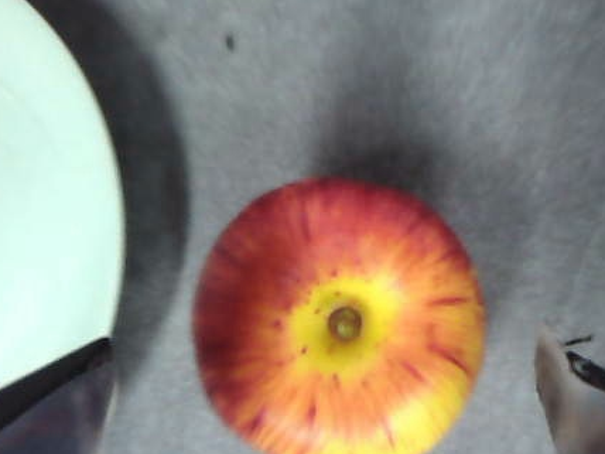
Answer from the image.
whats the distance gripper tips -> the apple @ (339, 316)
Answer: About 9 mm.
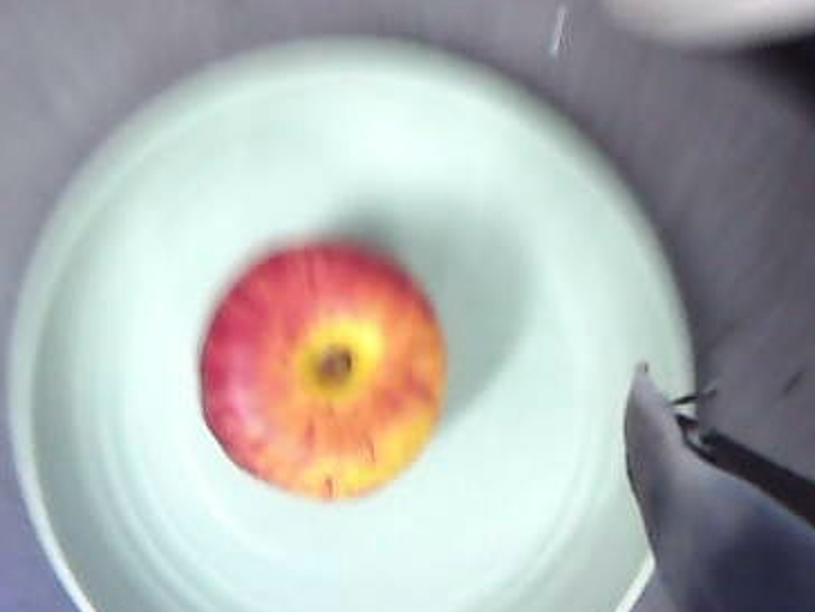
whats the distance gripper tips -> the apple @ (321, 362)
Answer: About 125 mm.
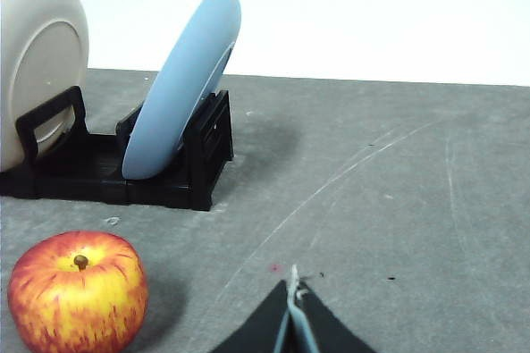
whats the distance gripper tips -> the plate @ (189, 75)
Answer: About 217 mm.
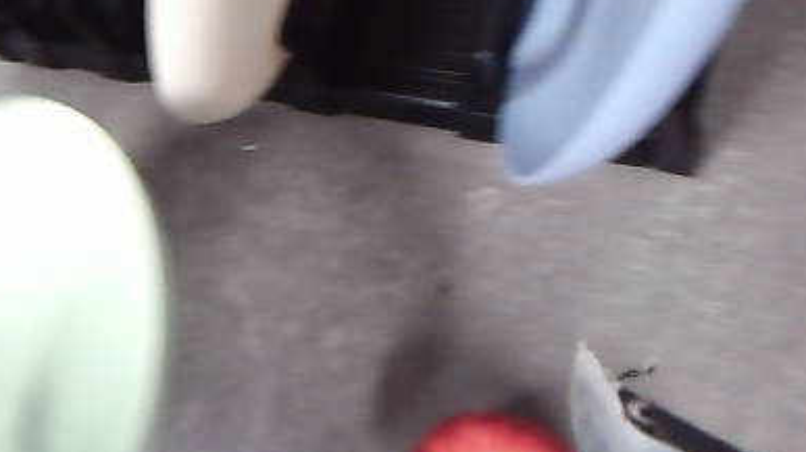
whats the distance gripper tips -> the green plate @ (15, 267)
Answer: About 291 mm.
